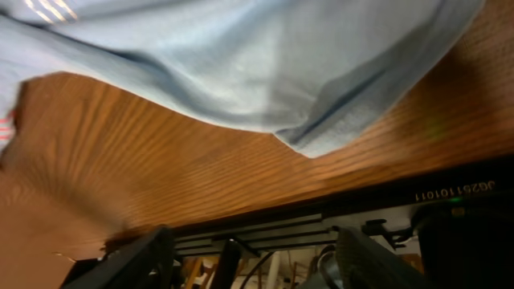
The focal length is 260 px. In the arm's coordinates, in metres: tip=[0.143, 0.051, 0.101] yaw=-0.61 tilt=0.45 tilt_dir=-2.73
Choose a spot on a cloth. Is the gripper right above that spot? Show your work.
Cloth: at (291, 68)
Going straight down, the gripper lands at: (297, 77)
Gap right in the picture ≈ -0.005 m
Gap up in the picture ≈ 0.007 m
Picture right, in the arm's axes = (cos(yaw), sin(yaw)) = (cos(-0.61), sin(-0.61)) = (0.820, -0.573)
Picture up, in the arm's axes = (-sin(yaw), cos(yaw)) = (0.573, 0.820)
Move = gap right × picture right + gap up × picture up = -0.005 × (0.820, -0.573) + 0.007 × (0.573, 0.820) = (0.000, 0.009) m
New position = tip + move = (0.143, 0.051) + (0.000, 0.009) = (0.143, 0.060) m
Distance to move = √(0.000² + 0.009²) = 0.009 m
Lined up (within 0.02 m)? 0.009 < 0.02, so yes
